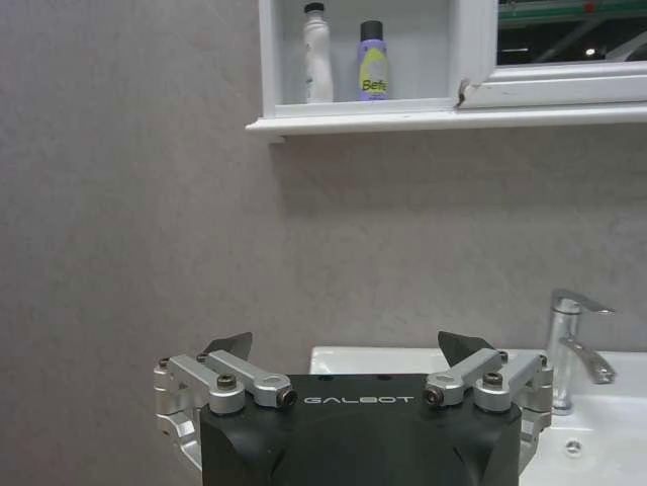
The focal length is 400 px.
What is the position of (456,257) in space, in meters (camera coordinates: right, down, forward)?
(0.223, 0.017, 0.673)

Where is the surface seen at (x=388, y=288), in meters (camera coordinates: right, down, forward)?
(0.111, 0.070, 0.694)

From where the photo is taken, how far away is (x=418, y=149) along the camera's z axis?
65.5 cm

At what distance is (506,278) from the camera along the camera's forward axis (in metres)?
0.67

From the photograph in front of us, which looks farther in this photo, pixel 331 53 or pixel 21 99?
pixel 21 99

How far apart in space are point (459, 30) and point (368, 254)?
35.9 centimetres

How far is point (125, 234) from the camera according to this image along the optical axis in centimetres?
73.9

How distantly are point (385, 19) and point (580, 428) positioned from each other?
0.69 metres

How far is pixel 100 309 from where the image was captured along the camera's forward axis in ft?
2.52

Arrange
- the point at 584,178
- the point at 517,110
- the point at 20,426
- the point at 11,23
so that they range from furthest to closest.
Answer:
the point at 20,426 → the point at 11,23 → the point at 584,178 → the point at 517,110

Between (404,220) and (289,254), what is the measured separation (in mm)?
210

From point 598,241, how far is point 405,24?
1.551 ft

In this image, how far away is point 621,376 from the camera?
64.3 cm

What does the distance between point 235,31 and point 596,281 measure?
739mm

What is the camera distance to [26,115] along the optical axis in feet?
2.39

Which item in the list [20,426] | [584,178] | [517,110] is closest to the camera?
[517,110]

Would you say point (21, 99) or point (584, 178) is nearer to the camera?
point (584, 178)

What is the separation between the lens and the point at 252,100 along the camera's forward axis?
26.75 inches

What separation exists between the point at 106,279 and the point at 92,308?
6.8 centimetres

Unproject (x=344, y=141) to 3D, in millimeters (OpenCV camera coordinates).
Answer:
(32, -179, 666)

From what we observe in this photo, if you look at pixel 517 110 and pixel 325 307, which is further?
pixel 325 307

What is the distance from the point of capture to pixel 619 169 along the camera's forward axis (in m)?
0.62

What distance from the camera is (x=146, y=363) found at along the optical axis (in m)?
0.78
